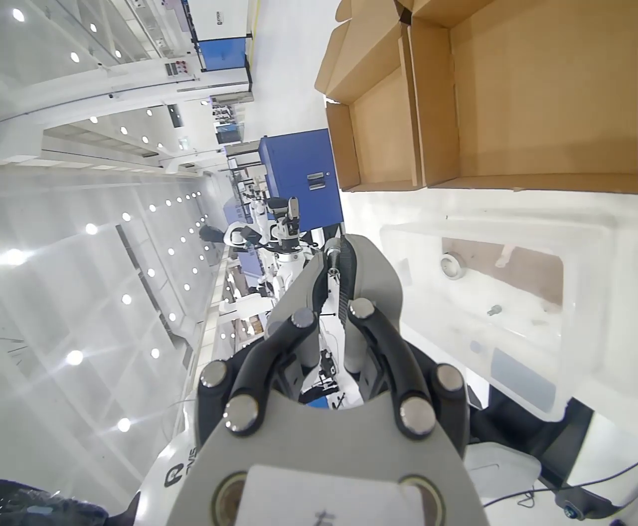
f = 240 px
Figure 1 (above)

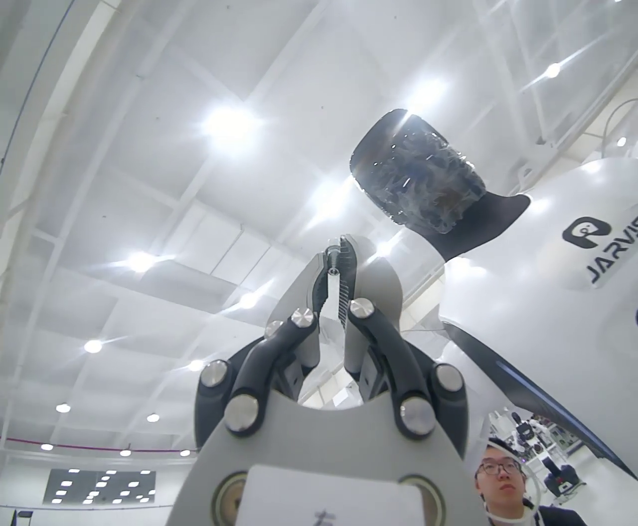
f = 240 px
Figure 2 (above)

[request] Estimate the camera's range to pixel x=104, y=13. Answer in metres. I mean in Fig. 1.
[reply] 3.25 meters.
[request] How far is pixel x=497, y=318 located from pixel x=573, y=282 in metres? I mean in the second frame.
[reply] 0.07 meters.
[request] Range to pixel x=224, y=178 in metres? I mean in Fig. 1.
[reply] 6.31 meters.
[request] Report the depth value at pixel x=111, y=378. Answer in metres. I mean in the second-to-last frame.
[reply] 3.28 meters.
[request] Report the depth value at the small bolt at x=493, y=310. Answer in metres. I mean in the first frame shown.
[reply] 0.37 meters.
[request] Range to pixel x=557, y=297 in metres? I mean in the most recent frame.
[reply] 0.20 meters.
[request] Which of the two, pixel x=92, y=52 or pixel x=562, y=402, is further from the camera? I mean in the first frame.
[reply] Pixel x=92, y=52.
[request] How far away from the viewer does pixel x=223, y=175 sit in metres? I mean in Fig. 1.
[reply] 6.31 meters.
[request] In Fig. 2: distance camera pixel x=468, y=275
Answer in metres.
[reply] 0.31 meters.
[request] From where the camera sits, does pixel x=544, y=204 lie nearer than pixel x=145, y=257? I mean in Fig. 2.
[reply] Yes.
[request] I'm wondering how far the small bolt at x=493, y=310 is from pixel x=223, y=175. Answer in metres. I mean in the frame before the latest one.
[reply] 6.98 meters.
